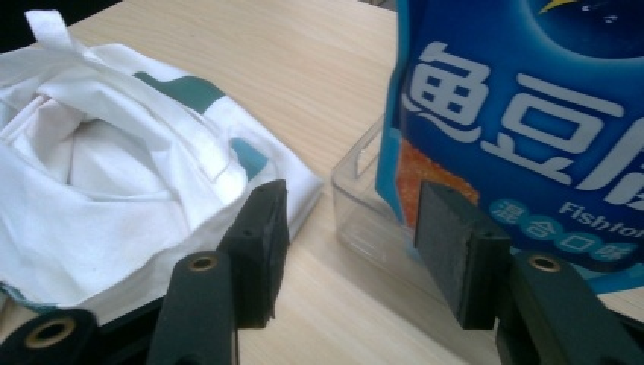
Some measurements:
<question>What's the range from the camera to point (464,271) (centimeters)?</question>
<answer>7cm.</answer>
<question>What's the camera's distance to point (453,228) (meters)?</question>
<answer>0.08m.</answer>
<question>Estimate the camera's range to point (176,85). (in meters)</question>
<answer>0.33m.</answer>
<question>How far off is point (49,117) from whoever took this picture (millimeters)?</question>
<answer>311mm.</answer>
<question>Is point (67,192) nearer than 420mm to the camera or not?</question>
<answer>Yes.</answer>
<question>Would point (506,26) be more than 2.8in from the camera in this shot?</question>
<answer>Yes.</answer>
